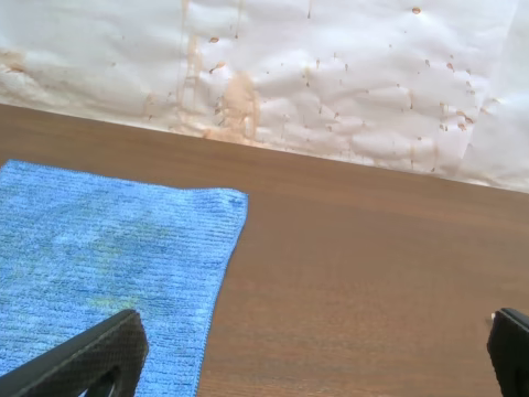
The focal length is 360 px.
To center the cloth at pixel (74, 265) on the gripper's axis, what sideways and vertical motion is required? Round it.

left by 22 cm, then down by 12 cm

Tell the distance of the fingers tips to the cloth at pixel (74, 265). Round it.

approx. 30 cm

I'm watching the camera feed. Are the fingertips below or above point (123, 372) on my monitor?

above

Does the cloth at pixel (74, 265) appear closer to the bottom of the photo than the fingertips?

no

